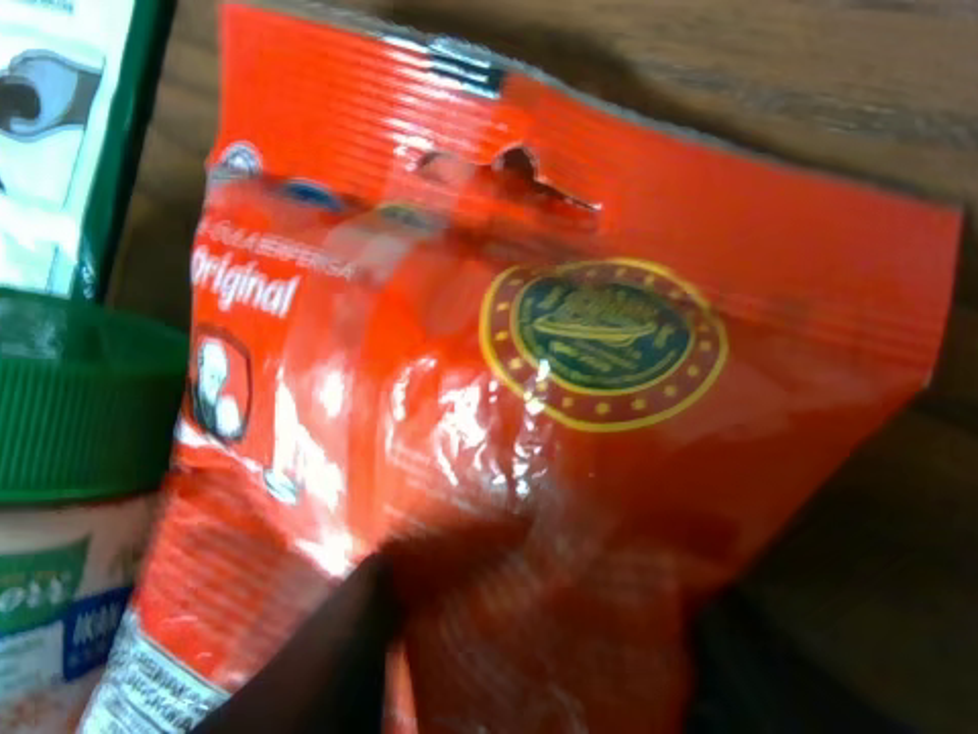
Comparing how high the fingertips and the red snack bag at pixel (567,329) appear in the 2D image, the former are lower.
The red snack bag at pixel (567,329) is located 4.4cm from the end effector's fingertips.
